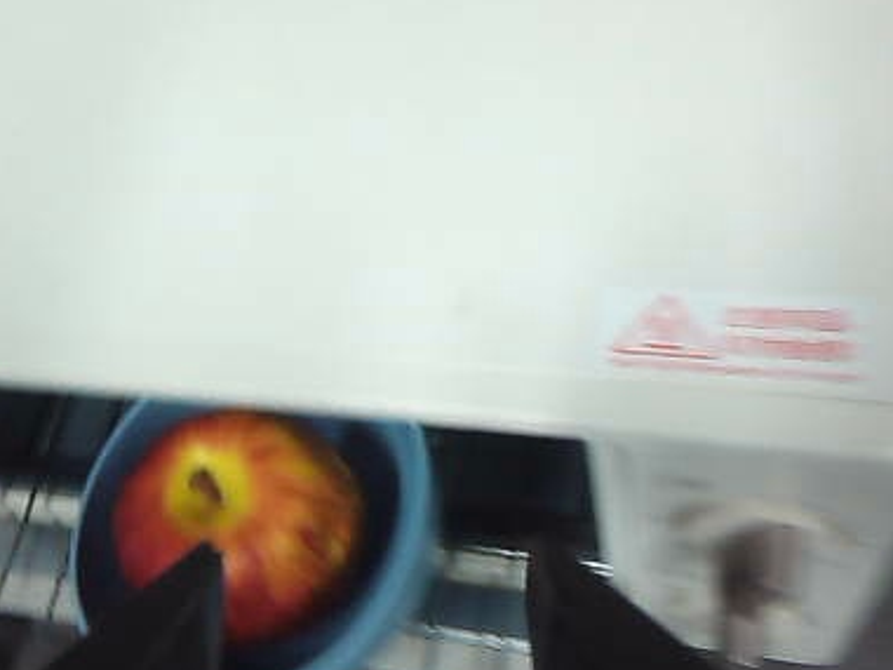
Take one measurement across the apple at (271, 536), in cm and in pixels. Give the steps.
Actual size: about 5.8 cm
Edge pixels: (142, 461), (341, 577)
Size in pixels = sqrt((341 - 142)^2 + (577 - 461)^2) = 230 px
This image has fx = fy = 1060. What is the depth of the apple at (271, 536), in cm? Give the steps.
Distance = focal length * actual size / size in pixels = 1060 * 5.8 / 230 = 26.7 cm
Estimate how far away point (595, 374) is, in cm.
22.5
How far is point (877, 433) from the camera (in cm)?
20.6
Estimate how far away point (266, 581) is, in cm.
25.6
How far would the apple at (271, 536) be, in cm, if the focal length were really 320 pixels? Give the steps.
Distance = focal length * actual size / size in pixels = 320 * 5.8 / 230 = 8.1 cm
